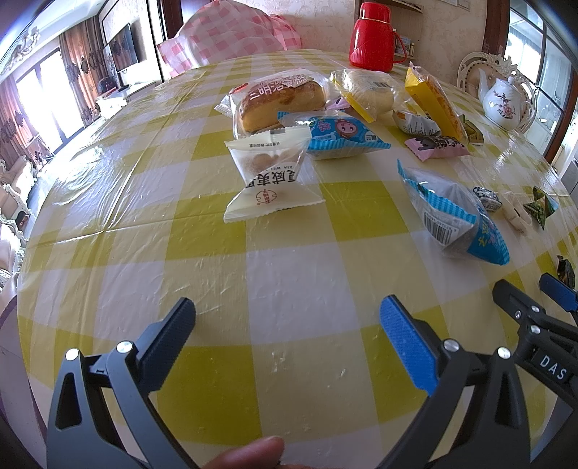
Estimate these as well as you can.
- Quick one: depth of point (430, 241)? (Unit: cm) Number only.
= 13.8
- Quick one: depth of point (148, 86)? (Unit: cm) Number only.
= 192.1
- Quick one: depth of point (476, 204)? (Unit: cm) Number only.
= 10.5
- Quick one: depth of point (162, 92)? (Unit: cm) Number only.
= 39.7
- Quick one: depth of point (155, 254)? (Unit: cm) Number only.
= 13.4
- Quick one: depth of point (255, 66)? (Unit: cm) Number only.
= 46.3
